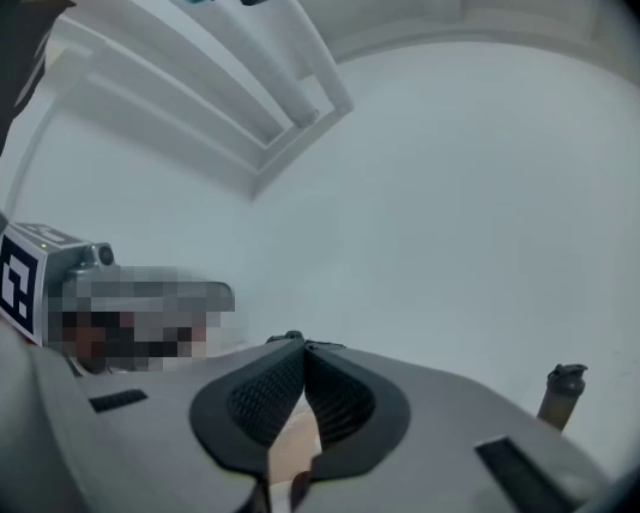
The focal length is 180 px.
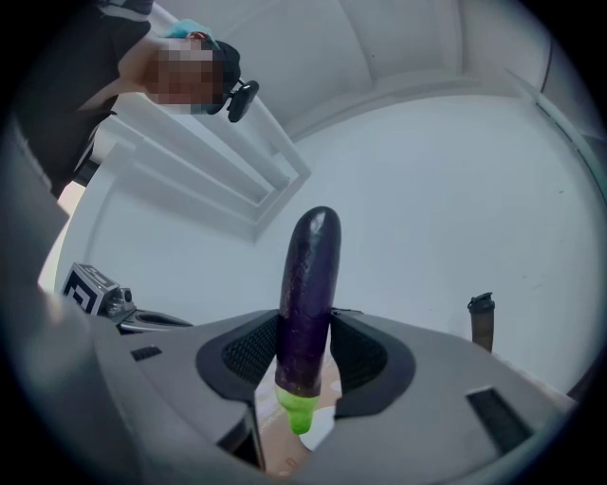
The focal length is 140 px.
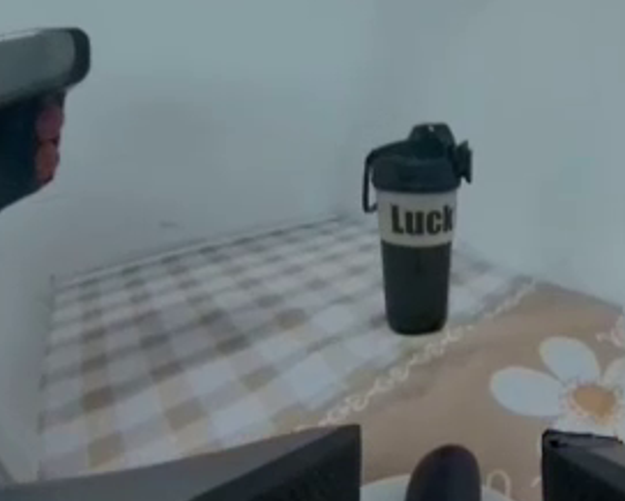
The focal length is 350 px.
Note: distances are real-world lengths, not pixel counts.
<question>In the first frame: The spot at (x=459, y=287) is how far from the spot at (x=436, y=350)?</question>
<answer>195mm</answer>
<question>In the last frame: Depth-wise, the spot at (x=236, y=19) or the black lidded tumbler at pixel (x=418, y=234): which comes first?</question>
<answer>the black lidded tumbler at pixel (x=418, y=234)</answer>
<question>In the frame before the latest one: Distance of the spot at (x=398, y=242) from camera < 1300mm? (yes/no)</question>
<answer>yes</answer>
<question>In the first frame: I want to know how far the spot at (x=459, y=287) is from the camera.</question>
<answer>458mm</answer>
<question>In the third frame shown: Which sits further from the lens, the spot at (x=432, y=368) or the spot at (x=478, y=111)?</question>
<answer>the spot at (x=478, y=111)</answer>
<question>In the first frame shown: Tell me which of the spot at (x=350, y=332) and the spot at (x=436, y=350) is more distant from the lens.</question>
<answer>the spot at (x=350, y=332)</answer>
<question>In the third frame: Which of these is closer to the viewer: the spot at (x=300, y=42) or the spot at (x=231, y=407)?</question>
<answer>the spot at (x=231, y=407)</answer>
